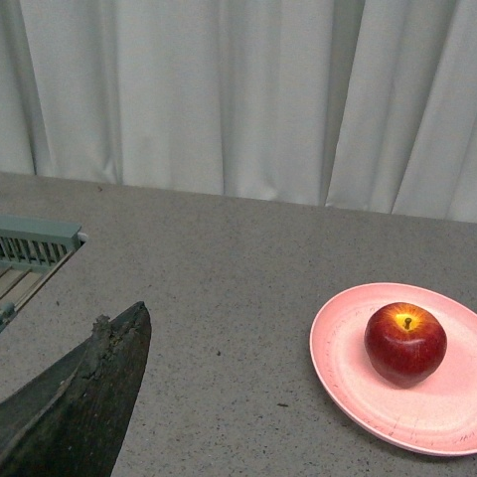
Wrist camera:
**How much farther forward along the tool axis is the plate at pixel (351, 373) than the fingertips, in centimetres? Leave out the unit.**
22.5

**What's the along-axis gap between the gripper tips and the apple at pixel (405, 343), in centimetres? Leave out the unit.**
20.6

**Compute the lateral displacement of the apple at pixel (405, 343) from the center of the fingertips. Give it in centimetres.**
11.7 to the right

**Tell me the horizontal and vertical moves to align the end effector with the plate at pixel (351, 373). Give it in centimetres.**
7.2 to the right, then 27.0 down

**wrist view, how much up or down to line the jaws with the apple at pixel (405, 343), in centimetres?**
20.9 down

